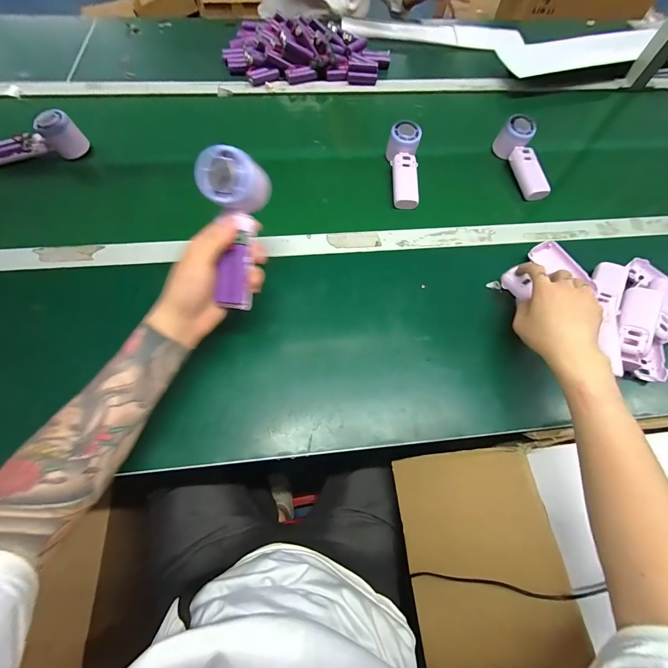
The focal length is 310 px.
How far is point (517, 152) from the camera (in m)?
0.548
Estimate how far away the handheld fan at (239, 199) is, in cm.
34.5
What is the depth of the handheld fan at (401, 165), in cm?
56.6
